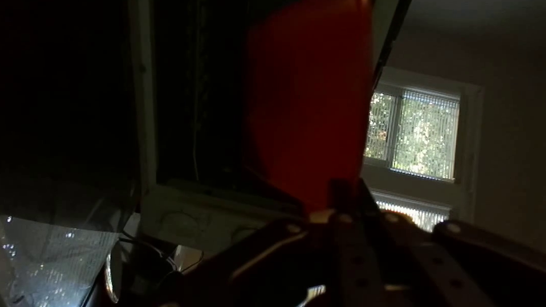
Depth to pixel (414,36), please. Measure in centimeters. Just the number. 240.7
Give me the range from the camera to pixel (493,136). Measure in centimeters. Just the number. 228.1
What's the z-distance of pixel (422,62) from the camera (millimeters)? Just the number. 2381
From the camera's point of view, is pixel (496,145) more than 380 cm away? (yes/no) no
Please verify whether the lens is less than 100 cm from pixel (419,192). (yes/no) no
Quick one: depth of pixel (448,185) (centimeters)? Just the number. 235.1
